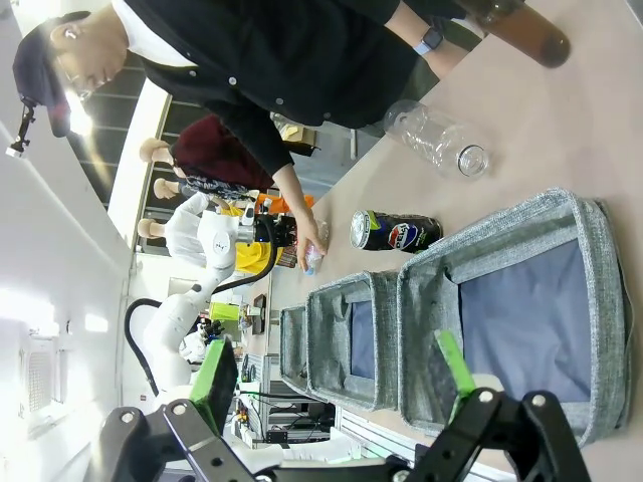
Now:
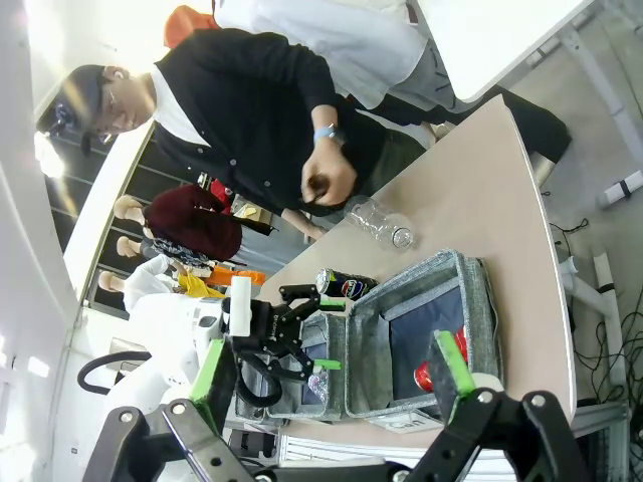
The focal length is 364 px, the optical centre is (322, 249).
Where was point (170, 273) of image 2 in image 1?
[213, 209]
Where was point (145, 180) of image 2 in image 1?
[180, 115]
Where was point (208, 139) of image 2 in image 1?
[196, 60]
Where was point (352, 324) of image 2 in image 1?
[405, 291]
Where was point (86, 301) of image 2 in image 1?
[139, 247]
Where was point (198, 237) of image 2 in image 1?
[233, 168]
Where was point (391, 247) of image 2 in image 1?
[456, 174]
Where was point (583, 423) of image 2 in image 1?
out of view
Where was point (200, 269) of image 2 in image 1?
[242, 201]
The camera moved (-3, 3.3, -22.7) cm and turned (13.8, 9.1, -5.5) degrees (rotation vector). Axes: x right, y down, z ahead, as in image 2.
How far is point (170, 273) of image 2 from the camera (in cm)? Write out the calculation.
Match in image 1: (213, 209)
Lens distortion: too large to triangulate
Estimated depth ≈ 276.5 cm
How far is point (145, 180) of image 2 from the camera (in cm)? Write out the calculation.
Match in image 1: (180, 115)
Lens distortion: too large to triangulate
Estimated depth ≈ 644.0 cm
